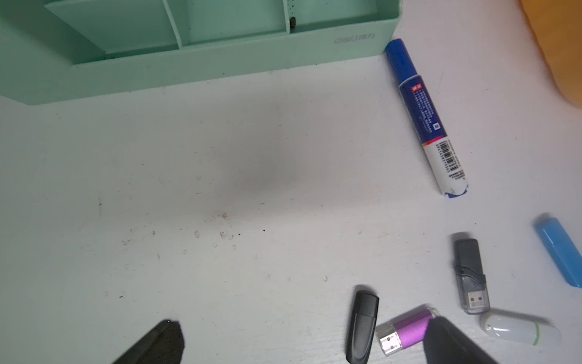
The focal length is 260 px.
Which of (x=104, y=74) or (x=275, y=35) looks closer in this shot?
(x=275, y=35)

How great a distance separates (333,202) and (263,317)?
0.105 m

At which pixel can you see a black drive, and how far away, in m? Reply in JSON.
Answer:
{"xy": [362, 327], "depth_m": 0.197}

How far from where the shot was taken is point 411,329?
196 mm

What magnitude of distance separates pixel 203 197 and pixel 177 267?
5.8cm

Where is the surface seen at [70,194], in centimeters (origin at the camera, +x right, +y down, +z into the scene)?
(-18.9, 1.0, 23.4)

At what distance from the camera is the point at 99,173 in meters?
0.233

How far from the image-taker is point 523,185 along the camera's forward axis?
20.3 centimetres

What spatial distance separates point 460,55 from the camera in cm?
21.6

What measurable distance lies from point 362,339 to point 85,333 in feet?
0.745

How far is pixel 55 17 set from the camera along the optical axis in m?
0.186

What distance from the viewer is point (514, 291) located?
0.197 m

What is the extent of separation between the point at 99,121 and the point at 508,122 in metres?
0.351

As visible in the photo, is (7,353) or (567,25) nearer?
(567,25)

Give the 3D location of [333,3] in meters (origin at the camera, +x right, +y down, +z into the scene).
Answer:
(0.037, -0.145, 0.224)

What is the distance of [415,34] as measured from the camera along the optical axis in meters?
0.220

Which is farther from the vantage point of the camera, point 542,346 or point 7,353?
point 7,353

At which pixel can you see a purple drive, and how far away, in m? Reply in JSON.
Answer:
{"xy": [405, 332], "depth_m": 0.197}

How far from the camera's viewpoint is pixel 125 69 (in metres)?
0.203
